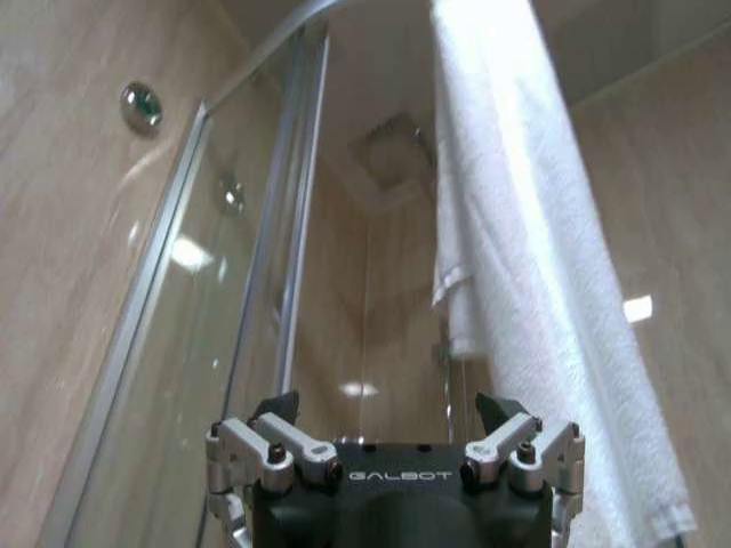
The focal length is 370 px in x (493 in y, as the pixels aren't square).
[request] What distance separates the spot at 406,421 from the camera? In cm, please. A rough figure will do.
[reply] 125
[request] Range to the white towel seen at 537,284? In cm, please. A rough figure will do.
[reply] 40
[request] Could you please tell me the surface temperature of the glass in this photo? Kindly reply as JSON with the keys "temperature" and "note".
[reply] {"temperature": null, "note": "The temperature of the glass can't be determined from a photo."}
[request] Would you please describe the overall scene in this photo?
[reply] The view looks upward in a bathroom with beige, marble-like walls and a glass shower enclosure framed in shiny metal. A white towel hangs down on the right. The camera's own gripper, black and silver, is visible at the bottom edge.
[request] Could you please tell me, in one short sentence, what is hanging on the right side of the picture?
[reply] It is a white towel.
